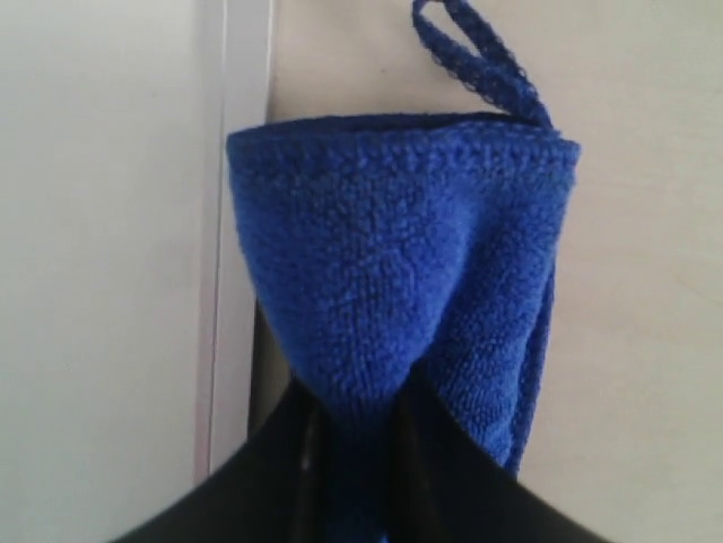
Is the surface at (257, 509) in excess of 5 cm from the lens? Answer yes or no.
yes
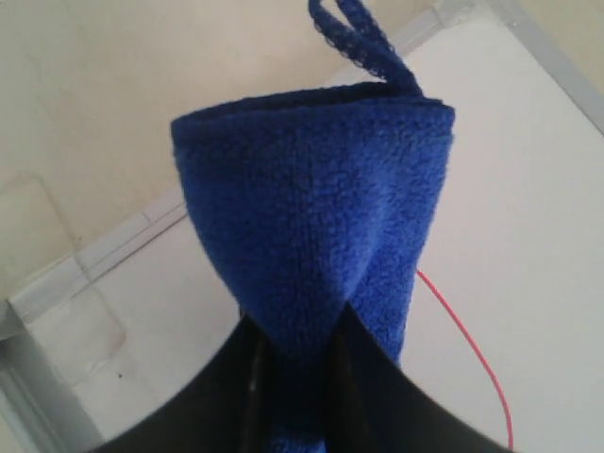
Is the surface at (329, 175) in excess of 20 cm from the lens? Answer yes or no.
no
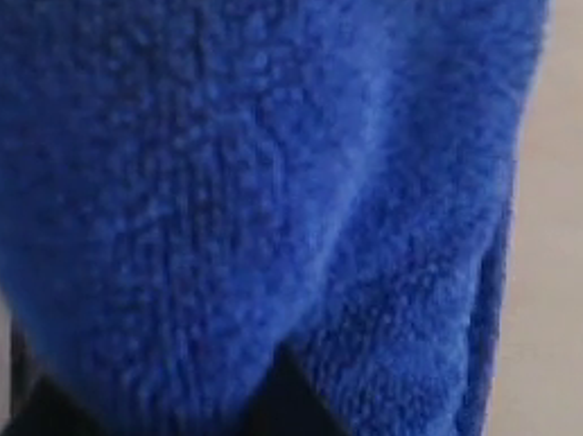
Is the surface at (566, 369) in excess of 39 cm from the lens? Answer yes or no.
no
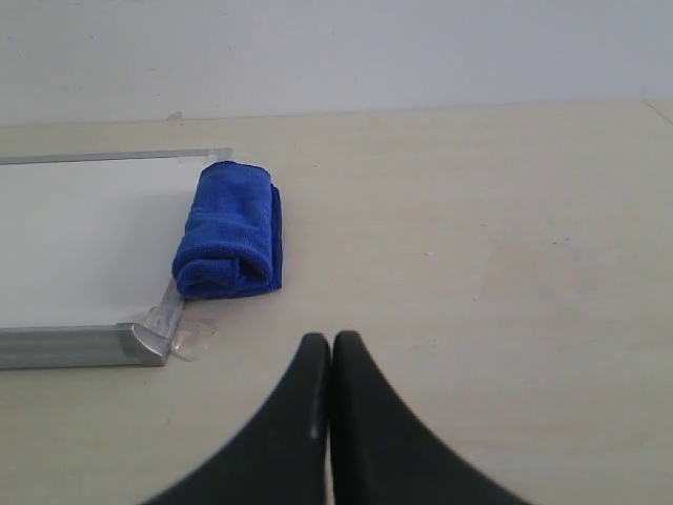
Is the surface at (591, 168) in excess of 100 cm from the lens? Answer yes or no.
no
